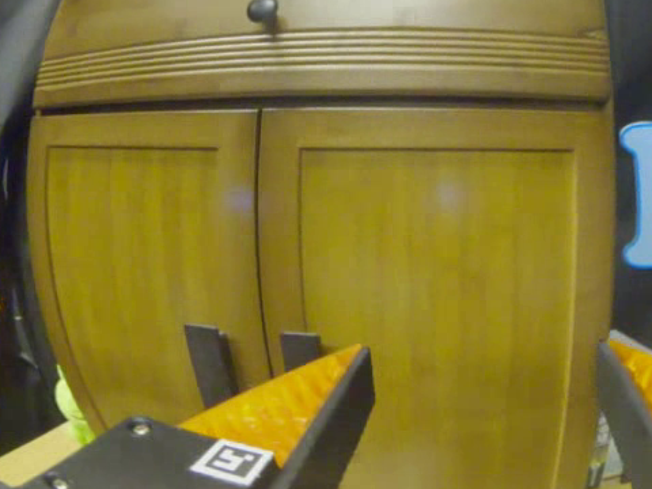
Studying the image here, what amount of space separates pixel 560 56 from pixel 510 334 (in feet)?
0.85

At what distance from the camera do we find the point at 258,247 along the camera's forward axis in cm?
35.5

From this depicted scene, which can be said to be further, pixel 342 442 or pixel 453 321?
pixel 453 321

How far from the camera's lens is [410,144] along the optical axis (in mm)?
308

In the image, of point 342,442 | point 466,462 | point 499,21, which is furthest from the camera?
point 466,462

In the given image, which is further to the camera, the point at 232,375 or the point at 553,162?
the point at 232,375

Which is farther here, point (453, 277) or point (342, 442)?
point (453, 277)

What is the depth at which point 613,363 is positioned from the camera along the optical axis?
121 mm

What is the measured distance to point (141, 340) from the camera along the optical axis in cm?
40.5

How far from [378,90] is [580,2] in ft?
0.65

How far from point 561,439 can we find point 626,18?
0.95 m

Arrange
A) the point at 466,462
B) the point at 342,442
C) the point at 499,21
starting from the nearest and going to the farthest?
1. the point at 342,442
2. the point at 499,21
3. the point at 466,462

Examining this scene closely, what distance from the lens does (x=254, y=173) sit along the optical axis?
343mm

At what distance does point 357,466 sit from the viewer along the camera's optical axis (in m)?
0.38

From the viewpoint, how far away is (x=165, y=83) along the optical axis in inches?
13.83

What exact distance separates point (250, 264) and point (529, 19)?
32.2 centimetres

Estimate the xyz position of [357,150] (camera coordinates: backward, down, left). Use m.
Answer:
(-0.319, -0.079, -0.023)

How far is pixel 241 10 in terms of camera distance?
13.08 inches

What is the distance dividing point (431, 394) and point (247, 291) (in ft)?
0.59

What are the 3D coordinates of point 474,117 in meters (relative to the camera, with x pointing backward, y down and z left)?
(-0.293, -0.106, -0.107)

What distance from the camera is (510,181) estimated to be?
0.30 metres

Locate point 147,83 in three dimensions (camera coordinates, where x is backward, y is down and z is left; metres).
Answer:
(-0.356, -0.150, 0.176)

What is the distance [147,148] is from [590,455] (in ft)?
1.72
